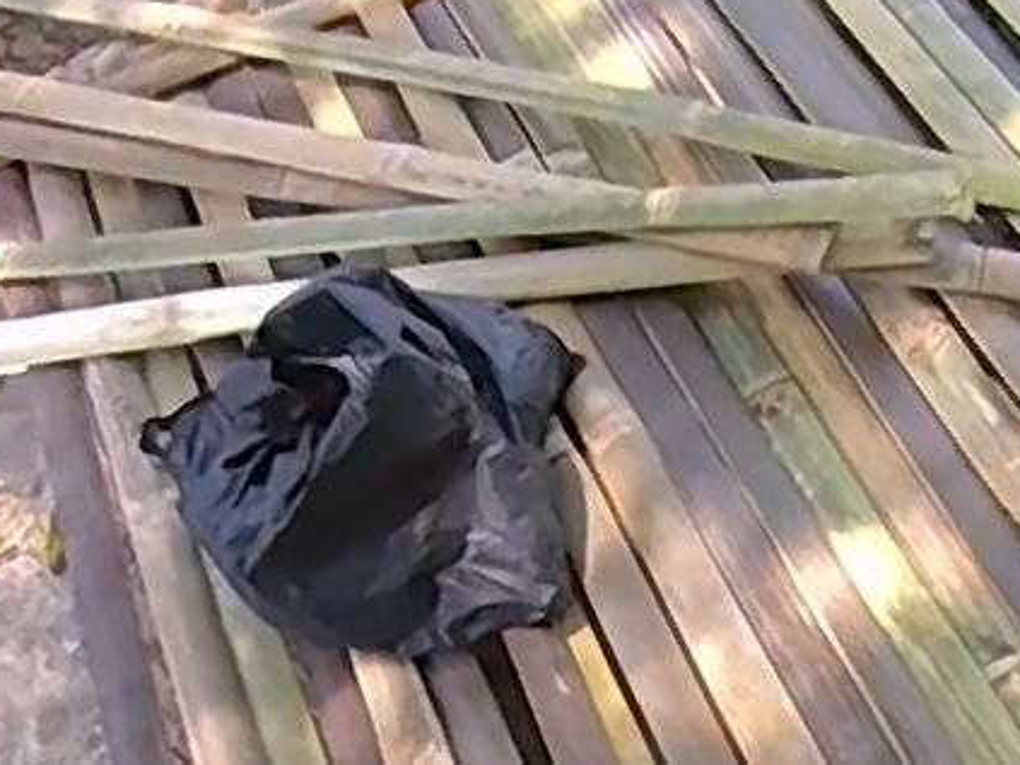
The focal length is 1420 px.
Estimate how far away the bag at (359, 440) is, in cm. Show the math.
Endpoints: (138, 445), (544, 445)
Physical size ≈ 19.1 cm
Apparent size = 544 − 138 = 406 px
Distance = focal length × physical size ÷ apparent size = 1420 × 19.1 ÷ 406 = 66.8 cm
